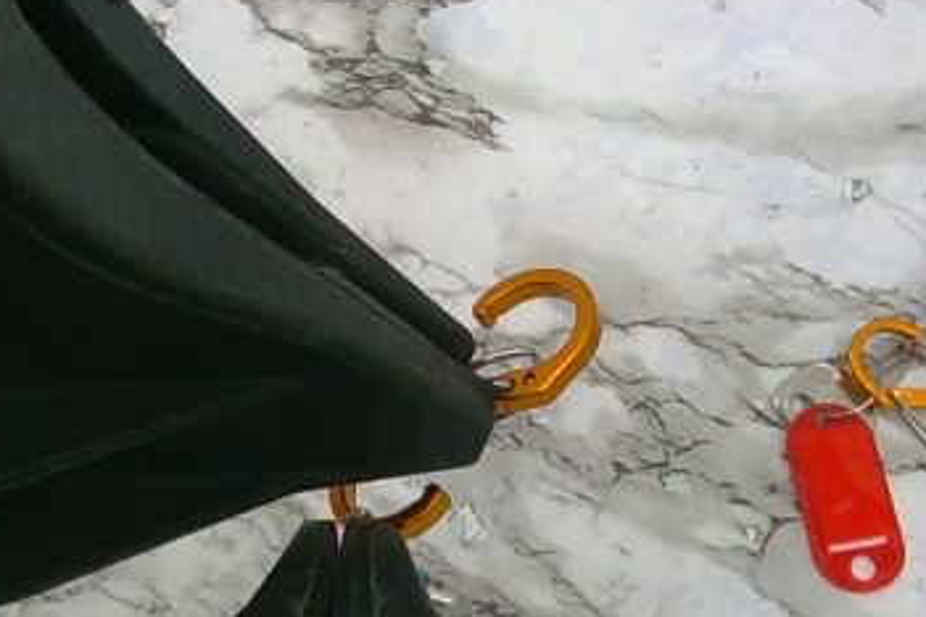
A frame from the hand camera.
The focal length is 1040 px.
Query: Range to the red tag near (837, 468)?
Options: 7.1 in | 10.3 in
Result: 10.3 in
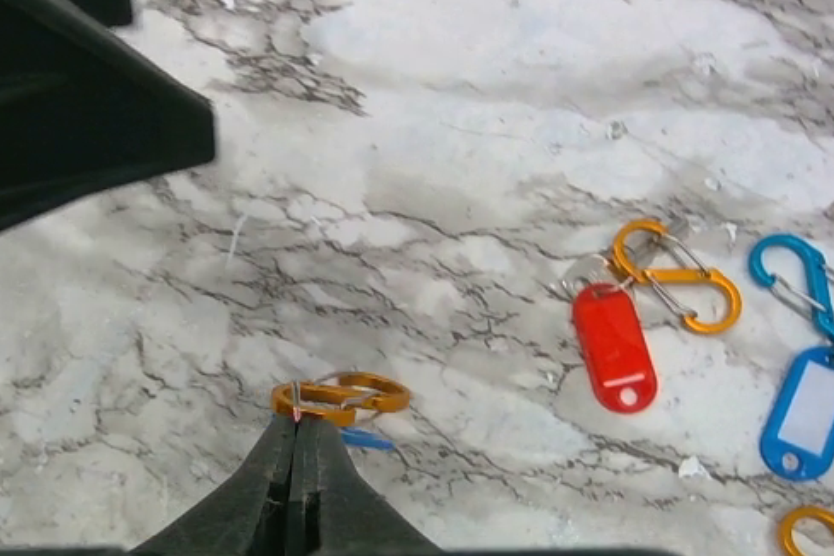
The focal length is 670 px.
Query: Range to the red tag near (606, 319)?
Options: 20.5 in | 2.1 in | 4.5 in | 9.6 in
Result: 9.6 in
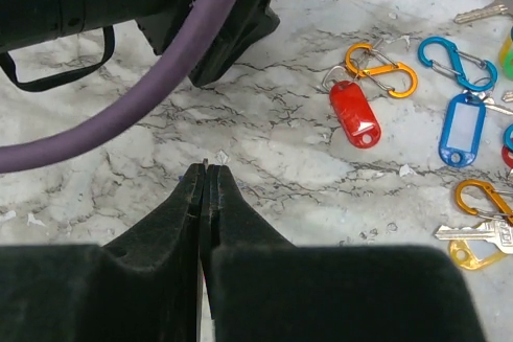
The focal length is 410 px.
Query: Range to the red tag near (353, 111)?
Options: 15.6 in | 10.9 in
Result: 10.9 in
